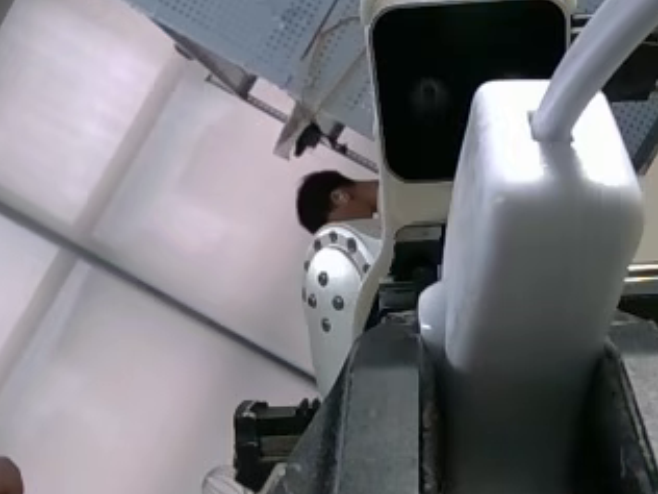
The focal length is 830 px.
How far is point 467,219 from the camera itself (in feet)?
0.245

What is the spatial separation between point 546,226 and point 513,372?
0.016 m

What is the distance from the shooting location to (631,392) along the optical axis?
70mm

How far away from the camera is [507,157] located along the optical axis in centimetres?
7.7

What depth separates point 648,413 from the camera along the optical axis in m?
0.067

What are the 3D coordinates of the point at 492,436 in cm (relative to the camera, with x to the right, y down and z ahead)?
(1.7, 2.0, 8.3)

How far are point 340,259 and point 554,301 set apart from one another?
0.718 ft

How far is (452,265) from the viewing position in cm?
8.2

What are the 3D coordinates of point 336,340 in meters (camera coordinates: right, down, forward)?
(0.003, 0.033, 0.293)

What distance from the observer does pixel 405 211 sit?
0.651ft

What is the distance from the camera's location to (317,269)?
30.4 cm

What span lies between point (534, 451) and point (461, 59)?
0.122 meters

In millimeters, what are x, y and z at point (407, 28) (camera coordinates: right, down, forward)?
(18, -49, 182)

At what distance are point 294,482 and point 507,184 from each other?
0.031 metres

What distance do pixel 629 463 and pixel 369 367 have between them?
0.95 inches

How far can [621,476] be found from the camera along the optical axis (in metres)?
0.067

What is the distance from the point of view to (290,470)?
0.226 ft
